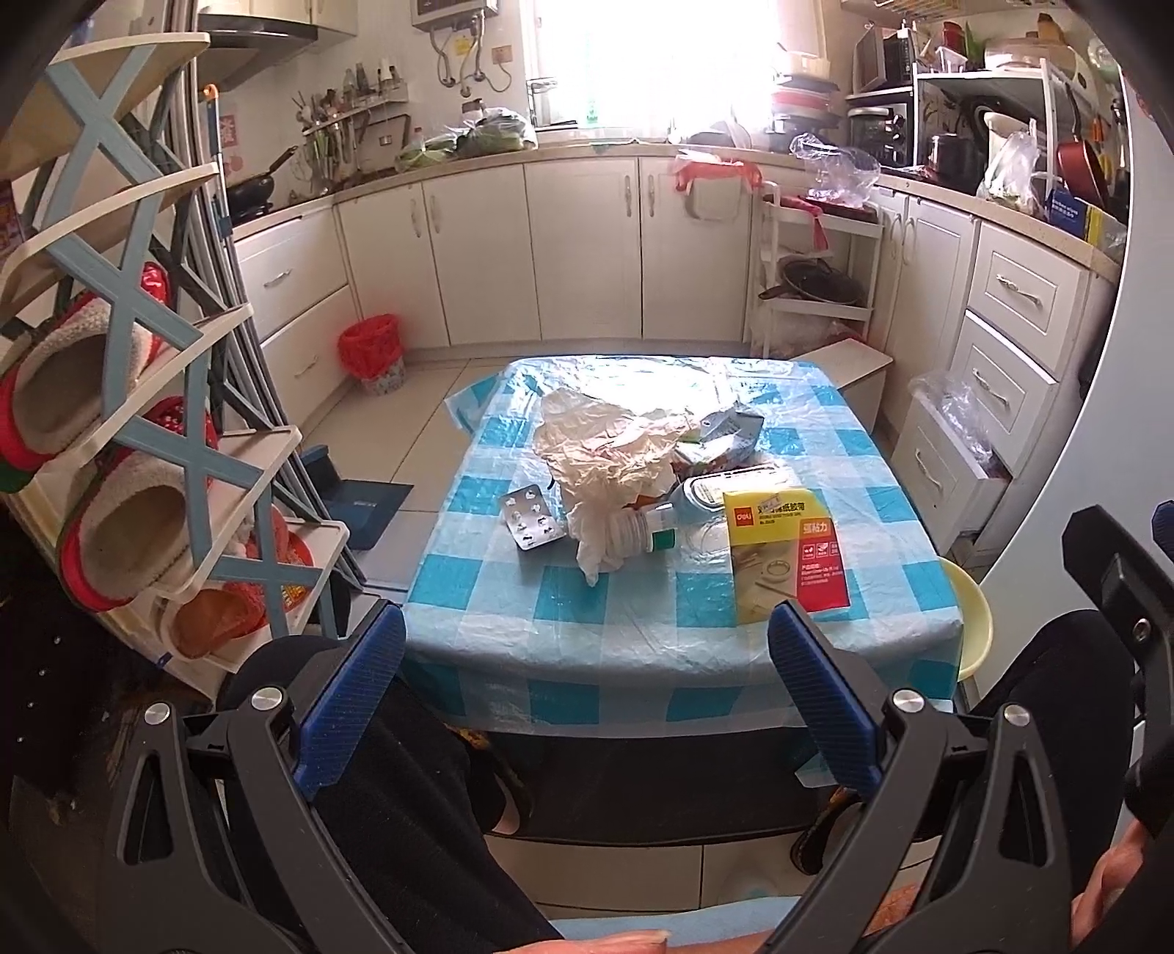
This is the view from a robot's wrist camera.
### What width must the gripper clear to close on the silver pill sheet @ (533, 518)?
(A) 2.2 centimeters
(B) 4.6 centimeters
B

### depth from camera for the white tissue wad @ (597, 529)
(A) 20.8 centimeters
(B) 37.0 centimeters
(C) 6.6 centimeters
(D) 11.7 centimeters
B

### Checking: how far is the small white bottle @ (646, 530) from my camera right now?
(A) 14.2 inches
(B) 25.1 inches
A

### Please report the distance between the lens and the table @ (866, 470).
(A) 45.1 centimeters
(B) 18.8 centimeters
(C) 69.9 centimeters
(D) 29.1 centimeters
A

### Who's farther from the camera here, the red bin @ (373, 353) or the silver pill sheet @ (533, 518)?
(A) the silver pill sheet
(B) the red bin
B

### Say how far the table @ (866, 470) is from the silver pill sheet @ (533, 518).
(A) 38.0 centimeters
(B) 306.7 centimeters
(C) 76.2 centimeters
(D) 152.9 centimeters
A

